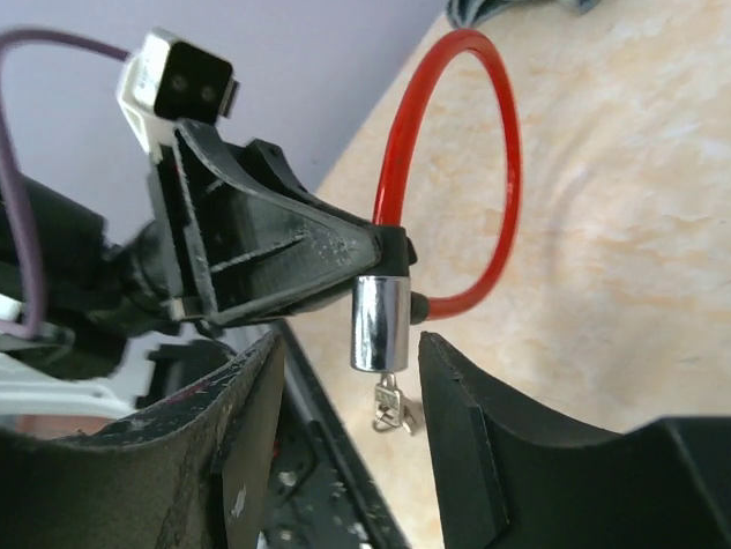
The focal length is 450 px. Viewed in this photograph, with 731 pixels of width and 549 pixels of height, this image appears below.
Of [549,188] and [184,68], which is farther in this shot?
[549,188]

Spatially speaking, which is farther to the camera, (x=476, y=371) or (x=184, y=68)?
(x=184, y=68)

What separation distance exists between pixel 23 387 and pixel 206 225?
0.317 meters

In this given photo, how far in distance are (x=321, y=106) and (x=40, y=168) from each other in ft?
1.260

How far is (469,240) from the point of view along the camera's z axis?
0.425 meters

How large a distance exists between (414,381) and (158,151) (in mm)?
280

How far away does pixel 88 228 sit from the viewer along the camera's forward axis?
0.821ft

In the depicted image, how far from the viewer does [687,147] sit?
31.5 cm

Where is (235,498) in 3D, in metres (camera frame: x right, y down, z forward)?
(-0.026, 0.045, 0.089)

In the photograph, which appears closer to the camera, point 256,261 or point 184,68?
point 256,261

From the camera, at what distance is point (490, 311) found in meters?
0.377

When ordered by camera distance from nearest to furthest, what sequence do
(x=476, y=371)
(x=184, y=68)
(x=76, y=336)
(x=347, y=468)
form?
(x=476, y=371)
(x=184, y=68)
(x=76, y=336)
(x=347, y=468)

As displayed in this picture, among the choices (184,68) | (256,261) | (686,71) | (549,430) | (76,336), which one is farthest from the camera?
(686,71)

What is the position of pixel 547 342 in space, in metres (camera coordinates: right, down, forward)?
(0.134, 0.050, 0.331)

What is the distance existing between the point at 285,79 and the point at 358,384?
44.6 cm

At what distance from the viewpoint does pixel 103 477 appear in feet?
0.150

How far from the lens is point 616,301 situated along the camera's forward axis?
30.9 centimetres

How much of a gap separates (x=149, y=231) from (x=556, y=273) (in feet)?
0.937

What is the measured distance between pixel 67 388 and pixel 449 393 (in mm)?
421

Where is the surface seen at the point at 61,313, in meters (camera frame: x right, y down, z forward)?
(-0.180, 0.023, 0.266)

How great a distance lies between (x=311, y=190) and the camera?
73.8cm

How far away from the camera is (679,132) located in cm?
32.5

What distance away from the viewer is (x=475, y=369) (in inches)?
4.22
